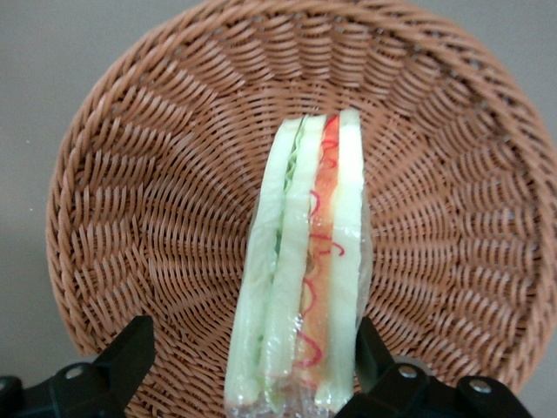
- true distance the spot at pixel (x=398, y=38) to the spot at pixel (x=385, y=199) (cm): 9.6
- camera-to-sandwich located at (x=306, y=260) distance (cm): 14.1
- the spot at pixel (x=385, y=199) camera depth (cm): 22.2
- lens-to-spot at pixel (x=70, y=69) distance (cm): 23.5
- the spot at pixel (x=145, y=188) distance from lens (cm): 23.3
- the spot at pixel (x=398, y=38) distance from viewpoint (cm): 16.9
- the spot at pixel (x=250, y=205) camera depth (cm): 23.0
- camera-to-spot at pixel (x=251, y=181) distance (cm): 22.6
